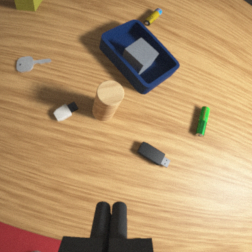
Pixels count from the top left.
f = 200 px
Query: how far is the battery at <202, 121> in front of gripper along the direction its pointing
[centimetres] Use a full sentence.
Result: To be level with the battery at <202, 121>, the gripper must still advance 20.2 centimetres.
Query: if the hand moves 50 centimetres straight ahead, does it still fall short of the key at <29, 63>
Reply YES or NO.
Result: NO
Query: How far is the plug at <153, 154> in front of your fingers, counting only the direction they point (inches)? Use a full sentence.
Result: For the fingertips to be even with the plug at <153, 154>, the arm must advance 6.3 inches.
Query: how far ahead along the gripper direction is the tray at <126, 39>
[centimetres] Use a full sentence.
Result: Counting only the direction the gripper points, the tray at <126, 39> is ahead of the jaw tips by 25.4 centimetres.
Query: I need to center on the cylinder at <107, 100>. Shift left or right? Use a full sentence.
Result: Aligning the TCP with the cylinder at <107, 100> requires a shift to the left.
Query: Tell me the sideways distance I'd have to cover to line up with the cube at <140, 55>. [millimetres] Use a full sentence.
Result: The horizontal offset in the image from the tool tip to the cube at <140, 55> is 27 millimetres right.
